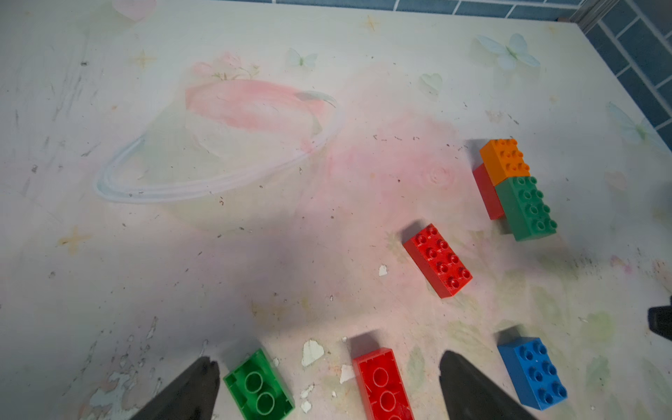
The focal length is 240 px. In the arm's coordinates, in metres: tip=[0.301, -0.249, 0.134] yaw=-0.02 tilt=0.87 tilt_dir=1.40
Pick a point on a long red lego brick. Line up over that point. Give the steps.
Long red lego brick: pixel (442, 267)
Going straight down, the gripper lands at: (303, 341)
Error right in the image: about 0.130 m
Error up in the image: about 0.062 m
Image right, in the arm's axes = (cos(yaw), sin(yaw)) = (cos(-0.02), sin(-0.02)) = (1.000, -0.020)
Image up, in the arm's axes = (-sin(yaw), cos(yaw)) = (0.020, 1.000)
Move = error right * image right + error up * image up = 0.130 * (1.000, -0.020) + 0.062 * (0.020, 1.000) = (0.131, 0.059) m
Target = tip + move = (0.301, -0.249) + (0.131, 0.059) = (0.432, -0.190) m
Length of the move = sqrt(0.131^2 + 0.059^2) = 0.144 m
Already lined up (within 0.02 m)? 0.144 >= 0.02, so no
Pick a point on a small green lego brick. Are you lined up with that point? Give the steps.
Small green lego brick: pixel (253, 384)
Going straight down, the gripper lands at: (303, 341)
Error right in the image: about -0.037 m
Error up in the image: about -0.026 m
Image right, in the arm's axes = (cos(yaw), sin(yaw)) = (cos(-0.02), sin(-0.02)) = (1.000, -0.020)
Image up, in the arm's axes = (-sin(yaw), cos(yaw)) = (0.020, 1.000)
Move = error right * image right + error up * image up = -0.037 * (1.000, -0.020) + (-0.026) * (0.020, 1.000) = (-0.038, -0.025) m
Target = tip + move = (0.301, -0.249) + (-0.038, -0.025) = (0.263, -0.274) m
Length of the move = sqrt((-0.038)^2 + (-0.025)^2) = 0.045 m
Lined up (within 0.02 m)? 0.045 >= 0.02, so no
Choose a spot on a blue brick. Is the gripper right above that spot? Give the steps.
Blue brick: pixel (533, 372)
Going straight down, the gripper lands at: (303, 341)
Error right in the image: about 0.200 m
Error up in the image: about -0.023 m
Image right, in the arm's axes = (cos(yaw), sin(yaw)) = (cos(-0.02), sin(-0.02)) = (1.000, -0.020)
Image up, in the arm's axes = (-sin(yaw), cos(yaw)) = (0.020, 1.000)
Move = error right * image right + error up * image up = 0.200 * (1.000, -0.020) + (-0.023) * (0.020, 1.000) = (0.200, -0.027) m
Target = tip + move = (0.301, -0.249) + (0.200, -0.027) = (0.501, -0.276) m
Length of the move = sqrt(0.200^2 + (-0.027)^2) = 0.202 m
Lined up (within 0.02 m)? 0.202 >= 0.02, so no
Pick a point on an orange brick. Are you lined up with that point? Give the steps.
Orange brick: pixel (505, 163)
Going straight down, the gripper lands at: (303, 341)
Error right in the image: about 0.212 m
Error up in the image: about 0.167 m
Image right, in the arm's axes = (cos(yaw), sin(yaw)) = (cos(-0.02), sin(-0.02)) = (1.000, -0.020)
Image up, in the arm's axes = (-sin(yaw), cos(yaw)) = (0.020, 1.000)
Move = error right * image right + error up * image up = 0.212 * (1.000, -0.020) + 0.167 * (0.020, 1.000) = (0.215, 0.163) m
Target = tip + move = (0.301, -0.249) + (0.215, 0.163) = (0.516, -0.086) m
Length of the move = sqrt(0.215^2 + 0.163^2) = 0.270 m
Lined up (within 0.02 m)? 0.270 >= 0.02, so no
